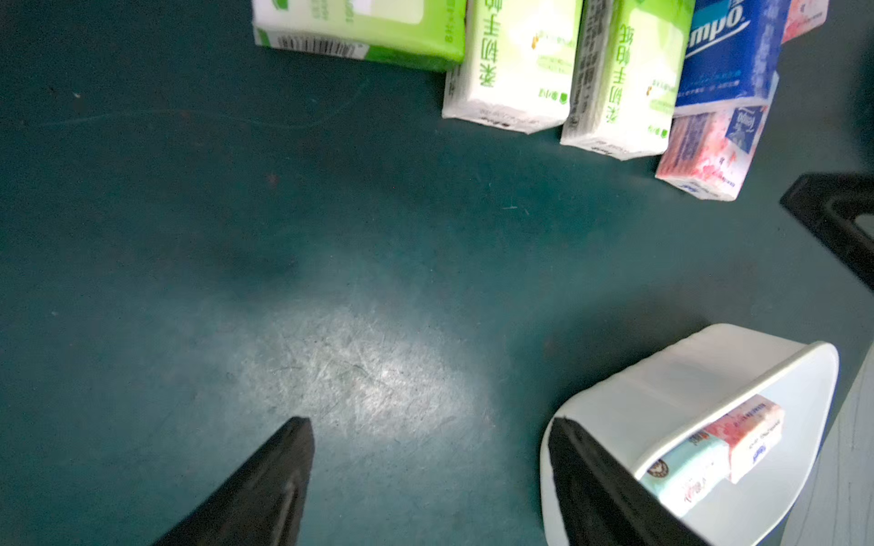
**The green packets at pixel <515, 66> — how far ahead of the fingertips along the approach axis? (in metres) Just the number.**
0.078

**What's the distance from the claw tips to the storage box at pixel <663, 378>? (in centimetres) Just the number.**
19.3

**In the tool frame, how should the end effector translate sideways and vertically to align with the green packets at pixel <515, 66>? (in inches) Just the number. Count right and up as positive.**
+1.3, +3.9

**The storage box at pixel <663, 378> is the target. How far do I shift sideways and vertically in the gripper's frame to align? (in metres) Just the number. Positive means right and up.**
+0.156, -0.070

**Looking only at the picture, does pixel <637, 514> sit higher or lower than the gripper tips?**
lower

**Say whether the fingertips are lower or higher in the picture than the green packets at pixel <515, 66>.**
lower

